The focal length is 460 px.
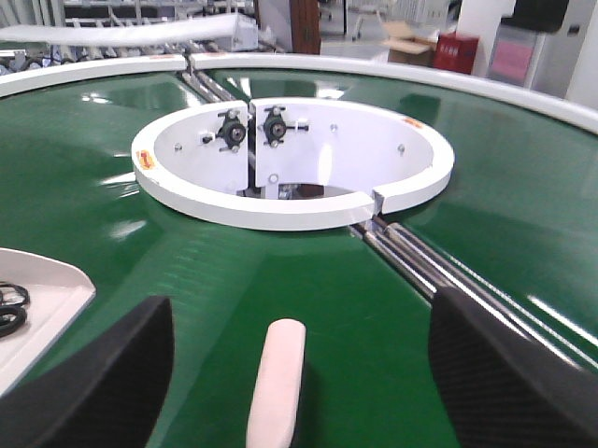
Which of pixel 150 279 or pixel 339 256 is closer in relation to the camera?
pixel 150 279

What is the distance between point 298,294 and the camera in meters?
0.584

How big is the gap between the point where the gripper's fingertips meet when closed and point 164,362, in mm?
34

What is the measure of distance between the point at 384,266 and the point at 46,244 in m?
0.474

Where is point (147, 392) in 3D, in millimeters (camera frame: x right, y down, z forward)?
(-33, 40, 101)

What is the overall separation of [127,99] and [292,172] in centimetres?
48.4

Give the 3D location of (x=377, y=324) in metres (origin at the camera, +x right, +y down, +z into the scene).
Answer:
(0.093, 0.137, 0.544)

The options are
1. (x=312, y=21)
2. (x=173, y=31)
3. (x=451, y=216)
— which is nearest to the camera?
(x=451, y=216)

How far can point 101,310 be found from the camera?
0.540m

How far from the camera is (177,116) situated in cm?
102.6

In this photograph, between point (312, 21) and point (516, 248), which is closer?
point (516, 248)

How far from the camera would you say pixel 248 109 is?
1.136 metres

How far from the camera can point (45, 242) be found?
655 mm

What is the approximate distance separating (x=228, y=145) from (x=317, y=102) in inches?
10.15

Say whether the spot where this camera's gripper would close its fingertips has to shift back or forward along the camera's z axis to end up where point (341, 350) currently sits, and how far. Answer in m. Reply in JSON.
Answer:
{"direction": "forward", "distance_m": 0.384}

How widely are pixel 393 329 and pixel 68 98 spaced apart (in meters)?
1.082

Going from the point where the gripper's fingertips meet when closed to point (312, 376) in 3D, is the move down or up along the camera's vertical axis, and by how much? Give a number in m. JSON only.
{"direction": "down", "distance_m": 0.142}

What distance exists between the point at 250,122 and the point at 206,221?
499 millimetres

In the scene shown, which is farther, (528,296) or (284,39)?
(284,39)

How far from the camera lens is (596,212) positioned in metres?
0.828

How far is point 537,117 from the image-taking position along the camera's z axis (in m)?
1.304

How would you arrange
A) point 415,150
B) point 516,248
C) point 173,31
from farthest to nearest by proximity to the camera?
point 173,31 → point 415,150 → point 516,248

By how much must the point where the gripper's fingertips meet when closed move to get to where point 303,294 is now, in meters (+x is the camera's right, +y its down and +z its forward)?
(0.005, 0.079, 0.464)

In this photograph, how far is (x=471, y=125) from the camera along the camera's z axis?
1.224 meters

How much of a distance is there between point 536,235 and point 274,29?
1.806 metres

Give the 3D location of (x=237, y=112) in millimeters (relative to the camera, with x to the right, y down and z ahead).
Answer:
(-148, -233, 1120)

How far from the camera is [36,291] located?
1.817ft
